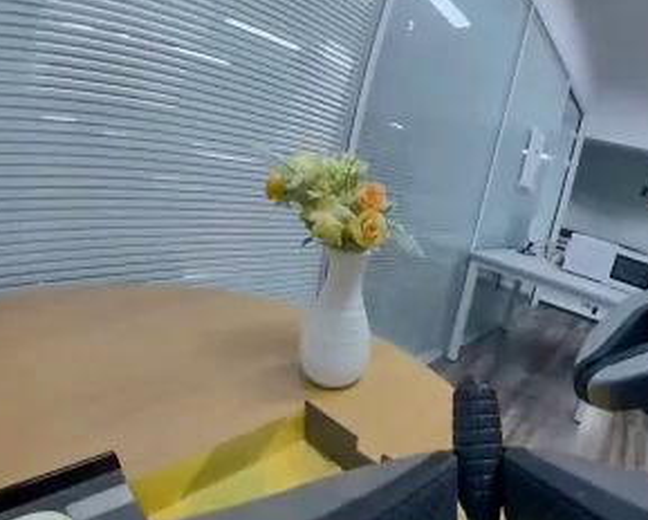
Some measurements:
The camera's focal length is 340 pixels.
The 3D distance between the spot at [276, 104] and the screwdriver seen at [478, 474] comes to 1.07 m.
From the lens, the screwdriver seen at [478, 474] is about 0.09 m away.
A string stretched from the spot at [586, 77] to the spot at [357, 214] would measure 3.58 m.
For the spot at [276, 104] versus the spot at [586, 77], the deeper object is the spot at [586, 77].
